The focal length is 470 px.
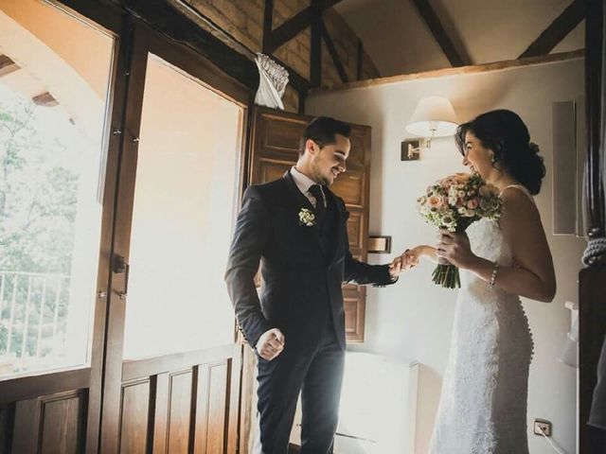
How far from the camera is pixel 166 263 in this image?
11.7 feet

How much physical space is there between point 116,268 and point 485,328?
1551 millimetres

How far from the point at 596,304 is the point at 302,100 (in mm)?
2800

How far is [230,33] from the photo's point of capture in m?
2.75

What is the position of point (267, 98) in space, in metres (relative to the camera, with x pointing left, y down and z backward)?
(0.23, -0.82, -3.00)

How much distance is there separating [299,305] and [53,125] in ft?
5.06

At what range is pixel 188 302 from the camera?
3.22 m

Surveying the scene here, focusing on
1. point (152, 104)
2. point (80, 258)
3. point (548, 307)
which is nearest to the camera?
point (80, 258)

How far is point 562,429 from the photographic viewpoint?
107 inches

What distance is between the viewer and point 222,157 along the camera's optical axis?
3.08 meters

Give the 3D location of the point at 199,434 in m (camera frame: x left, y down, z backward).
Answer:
(0.58, 1.15, -2.60)

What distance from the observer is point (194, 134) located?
357 cm

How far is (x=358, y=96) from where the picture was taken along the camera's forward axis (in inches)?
137

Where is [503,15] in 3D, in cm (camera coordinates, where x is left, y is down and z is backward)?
(-160, -169, -375)

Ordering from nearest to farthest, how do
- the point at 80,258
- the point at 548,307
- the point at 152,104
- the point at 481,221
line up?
the point at 481,221, the point at 80,258, the point at 548,307, the point at 152,104

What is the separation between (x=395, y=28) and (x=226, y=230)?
2649mm

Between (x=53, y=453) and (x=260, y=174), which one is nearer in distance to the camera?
(x=53, y=453)

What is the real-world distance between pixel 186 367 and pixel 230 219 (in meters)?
0.92

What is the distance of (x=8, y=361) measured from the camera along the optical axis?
2.51 metres

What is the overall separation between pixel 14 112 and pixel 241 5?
148cm

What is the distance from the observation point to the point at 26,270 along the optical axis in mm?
2156

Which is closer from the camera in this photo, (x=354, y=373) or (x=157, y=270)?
(x=354, y=373)

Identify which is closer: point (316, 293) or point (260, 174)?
point (316, 293)
